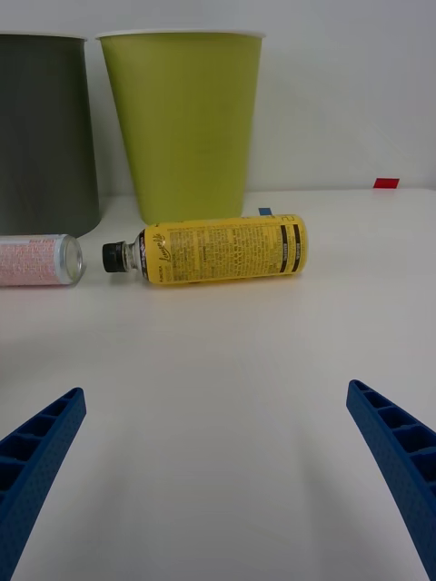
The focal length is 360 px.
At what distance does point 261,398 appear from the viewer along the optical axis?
0.254m

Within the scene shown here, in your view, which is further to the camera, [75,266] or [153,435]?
[75,266]

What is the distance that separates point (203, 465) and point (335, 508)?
0.253 ft

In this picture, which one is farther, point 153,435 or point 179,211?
point 179,211

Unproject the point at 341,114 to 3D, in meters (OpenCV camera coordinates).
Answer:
(0.200, -0.284, 0.569)

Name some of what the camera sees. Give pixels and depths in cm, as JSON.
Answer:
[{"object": "light green bin", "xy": [183, 123], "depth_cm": 40.9}, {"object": "yellow bottle", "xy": [219, 250], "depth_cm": 34.6}]

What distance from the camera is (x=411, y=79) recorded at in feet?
1.787

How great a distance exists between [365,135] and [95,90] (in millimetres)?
433

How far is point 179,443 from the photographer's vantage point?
0.740 ft

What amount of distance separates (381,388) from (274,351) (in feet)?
0.274

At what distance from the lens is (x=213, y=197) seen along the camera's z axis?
0.481 metres

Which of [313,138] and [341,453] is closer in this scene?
[341,453]

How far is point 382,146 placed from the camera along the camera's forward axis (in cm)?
60.3

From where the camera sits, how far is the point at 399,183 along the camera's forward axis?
64.2 cm

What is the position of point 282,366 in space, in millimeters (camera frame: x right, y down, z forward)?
(52, 59, 281)

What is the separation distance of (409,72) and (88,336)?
0.597 m

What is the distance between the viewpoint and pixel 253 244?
0.349 m

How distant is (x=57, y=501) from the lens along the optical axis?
19.6cm
